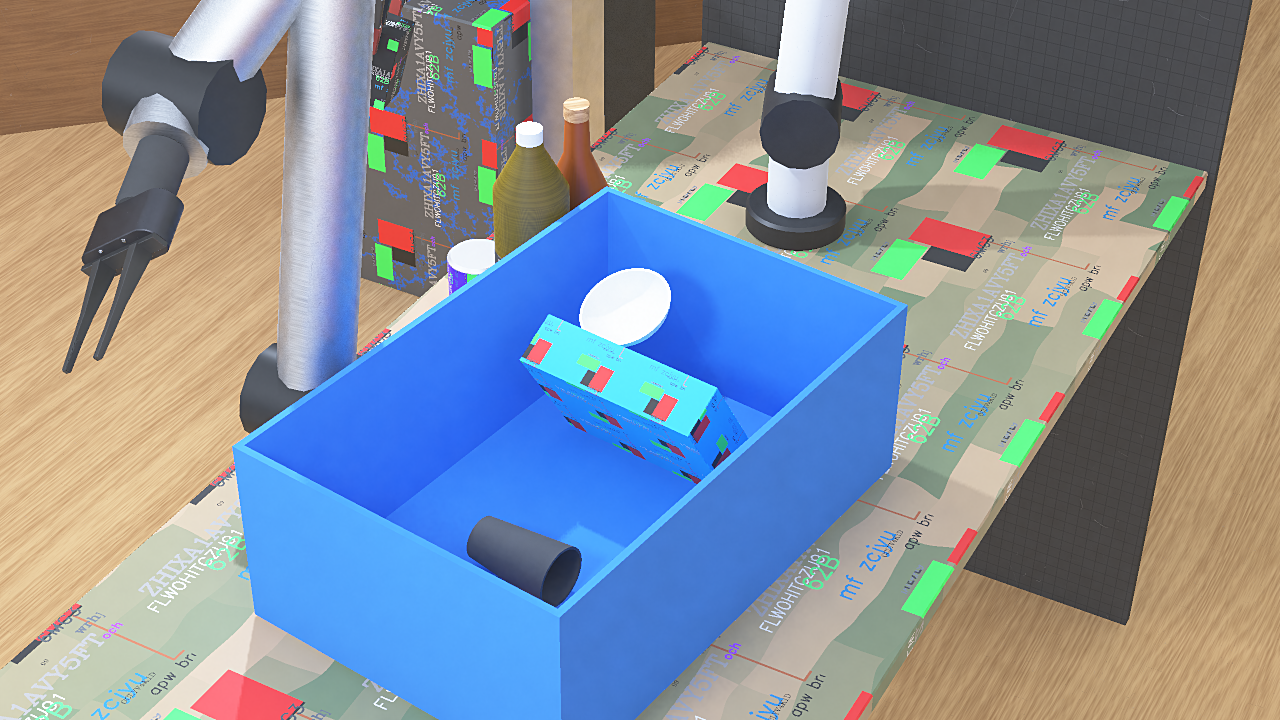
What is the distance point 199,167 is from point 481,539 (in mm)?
474

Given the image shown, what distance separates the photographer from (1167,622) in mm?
3381

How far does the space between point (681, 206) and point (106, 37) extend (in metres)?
2.188

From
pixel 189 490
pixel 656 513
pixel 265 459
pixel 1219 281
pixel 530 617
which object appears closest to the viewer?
pixel 530 617

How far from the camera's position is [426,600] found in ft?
6.368

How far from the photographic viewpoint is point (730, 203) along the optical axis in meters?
2.801

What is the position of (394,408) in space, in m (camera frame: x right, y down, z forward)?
(-0.259, 0.051, 2.204)

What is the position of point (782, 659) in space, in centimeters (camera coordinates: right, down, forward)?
(14.3, 30.1, 210.3)

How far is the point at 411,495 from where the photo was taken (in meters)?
2.291

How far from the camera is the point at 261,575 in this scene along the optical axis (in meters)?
2.100

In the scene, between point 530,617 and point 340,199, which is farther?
point 340,199

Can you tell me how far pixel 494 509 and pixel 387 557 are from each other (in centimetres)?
34.2

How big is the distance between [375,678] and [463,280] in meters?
0.585

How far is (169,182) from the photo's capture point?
6.486 ft

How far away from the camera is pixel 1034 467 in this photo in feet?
10.811

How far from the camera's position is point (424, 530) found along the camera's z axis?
7.379 feet

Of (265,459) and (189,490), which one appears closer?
(265,459)
